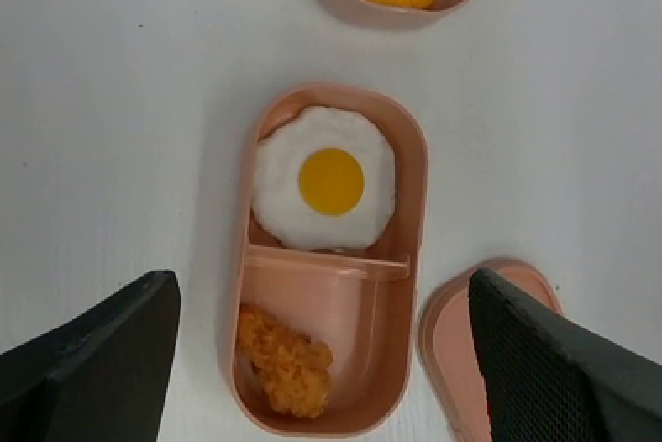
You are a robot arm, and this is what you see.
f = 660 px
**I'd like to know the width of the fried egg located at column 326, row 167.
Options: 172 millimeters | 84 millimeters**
84 millimeters

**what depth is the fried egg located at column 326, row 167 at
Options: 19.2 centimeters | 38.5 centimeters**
38.5 centimeters

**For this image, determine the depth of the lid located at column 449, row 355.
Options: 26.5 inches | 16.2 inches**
16.2 inches

